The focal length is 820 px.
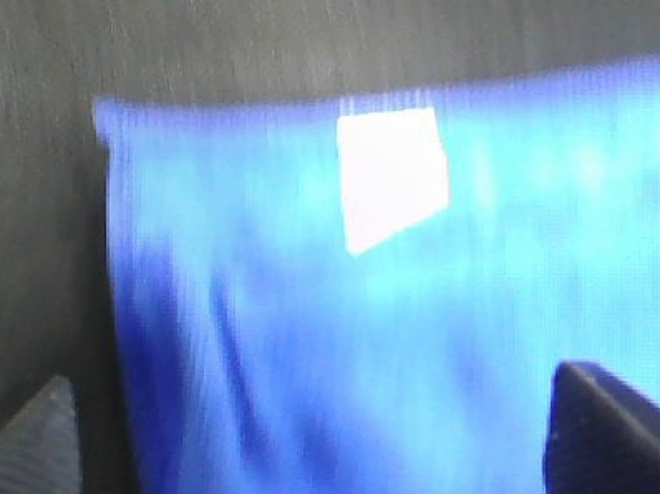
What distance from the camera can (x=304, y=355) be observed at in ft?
0.591

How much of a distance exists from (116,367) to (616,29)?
0.525 ft

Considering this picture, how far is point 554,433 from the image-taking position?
0.121m

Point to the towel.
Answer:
[441, 400]

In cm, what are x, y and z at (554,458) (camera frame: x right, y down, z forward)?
(3.2, 3.0, 12.1)

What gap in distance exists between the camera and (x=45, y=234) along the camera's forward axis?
0.174m

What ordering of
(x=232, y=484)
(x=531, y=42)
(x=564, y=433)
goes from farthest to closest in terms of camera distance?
(x=531, y=42) > (x=232, y=484) > (x=564, y=433)

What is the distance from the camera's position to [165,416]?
6.65 inches

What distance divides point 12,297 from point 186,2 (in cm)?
8.2

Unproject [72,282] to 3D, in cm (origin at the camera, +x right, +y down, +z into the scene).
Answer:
(-5.5, 0.8, 17.3)

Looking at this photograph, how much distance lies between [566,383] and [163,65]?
0.122m

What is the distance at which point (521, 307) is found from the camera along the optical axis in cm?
19.6

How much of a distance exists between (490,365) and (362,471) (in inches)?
1.52

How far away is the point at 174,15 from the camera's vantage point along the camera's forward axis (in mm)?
196

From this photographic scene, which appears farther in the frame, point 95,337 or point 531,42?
point 531,42

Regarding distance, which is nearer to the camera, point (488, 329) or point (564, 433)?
point (564, 433)

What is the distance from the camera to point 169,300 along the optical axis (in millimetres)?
174

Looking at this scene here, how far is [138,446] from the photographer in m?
0.167
